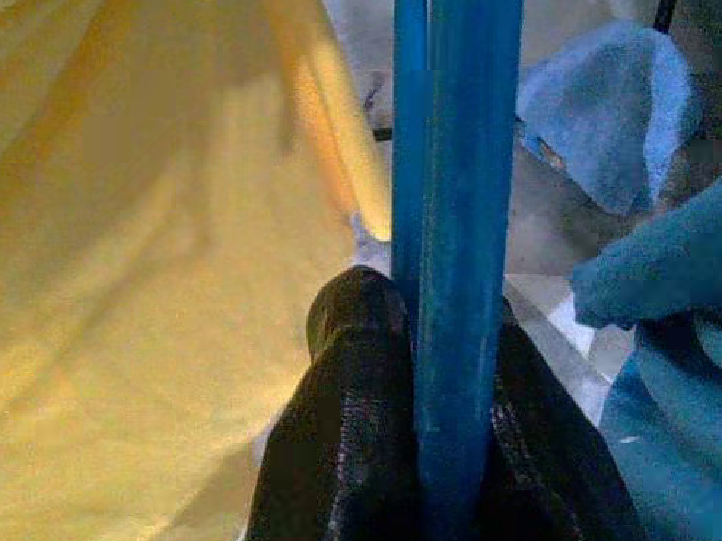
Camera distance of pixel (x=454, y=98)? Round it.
6 centimeters
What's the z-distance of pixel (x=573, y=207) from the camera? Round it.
74 centimeters
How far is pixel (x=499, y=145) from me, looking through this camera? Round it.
6 centimeters
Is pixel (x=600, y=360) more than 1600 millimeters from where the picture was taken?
no
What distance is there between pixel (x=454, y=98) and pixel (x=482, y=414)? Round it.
3 centimeters
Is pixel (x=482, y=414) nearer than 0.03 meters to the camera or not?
no
